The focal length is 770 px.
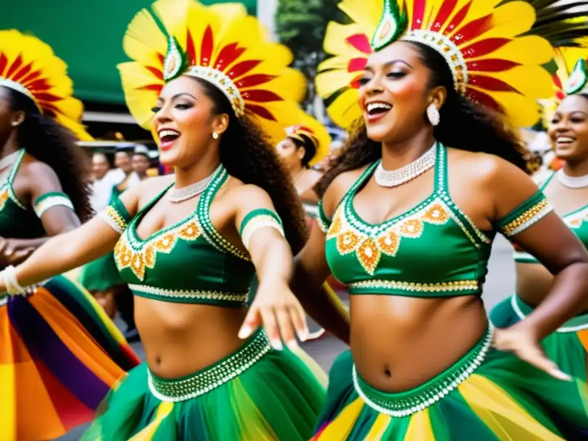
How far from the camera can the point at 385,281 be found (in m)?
2.23

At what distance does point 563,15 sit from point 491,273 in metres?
9.05

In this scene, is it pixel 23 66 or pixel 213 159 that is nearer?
pixel 213 159

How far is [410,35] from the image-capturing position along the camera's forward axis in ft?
7.77

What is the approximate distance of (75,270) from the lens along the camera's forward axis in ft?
15.8

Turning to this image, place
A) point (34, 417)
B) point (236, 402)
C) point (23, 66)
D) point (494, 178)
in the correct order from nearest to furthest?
point (494, 178), point (236, 402), point (34, 417), point (23, 66)

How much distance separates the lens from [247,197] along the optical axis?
262 centimetres

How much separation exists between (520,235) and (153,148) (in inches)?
587

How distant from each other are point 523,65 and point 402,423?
1.13 m

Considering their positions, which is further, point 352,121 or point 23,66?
point 23,66

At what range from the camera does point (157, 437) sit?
257 cm

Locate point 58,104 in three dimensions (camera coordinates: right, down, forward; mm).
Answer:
(-1304, -643, 4251)

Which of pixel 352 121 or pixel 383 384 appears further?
pixel 352 121

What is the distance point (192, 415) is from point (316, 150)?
17.2 ft

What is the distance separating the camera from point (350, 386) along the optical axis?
2.46 meters

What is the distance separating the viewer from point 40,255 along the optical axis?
2.98 meters

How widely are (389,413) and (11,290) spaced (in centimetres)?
160

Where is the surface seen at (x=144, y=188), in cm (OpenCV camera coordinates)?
(-59, -13, 304)

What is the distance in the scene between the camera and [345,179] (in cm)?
256

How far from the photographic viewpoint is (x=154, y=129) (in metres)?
2.95

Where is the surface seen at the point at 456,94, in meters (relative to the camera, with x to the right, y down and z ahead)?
(0.50, -0.39, 2.40)

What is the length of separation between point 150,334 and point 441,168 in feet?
3.97

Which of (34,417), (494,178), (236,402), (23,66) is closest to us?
(494,178)
